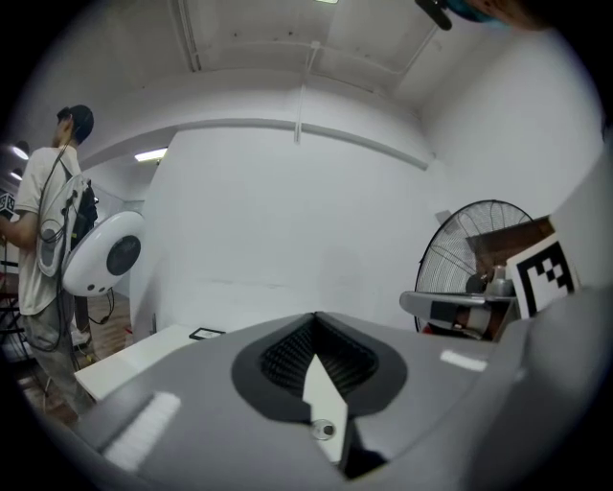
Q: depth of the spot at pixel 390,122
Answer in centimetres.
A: It's roughly 108.5 centimetres from the lens.
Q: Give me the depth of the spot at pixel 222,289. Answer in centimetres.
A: It's roughly 65.6 centimetres from the lens.
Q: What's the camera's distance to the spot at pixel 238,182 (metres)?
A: 0.763 metres, roughly.
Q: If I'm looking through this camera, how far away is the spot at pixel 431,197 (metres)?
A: 1.046 metres, roughly.
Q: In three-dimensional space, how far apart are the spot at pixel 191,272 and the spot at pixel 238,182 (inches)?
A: I'd say 22.4 inches.
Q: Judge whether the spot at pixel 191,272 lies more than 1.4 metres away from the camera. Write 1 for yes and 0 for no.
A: 0
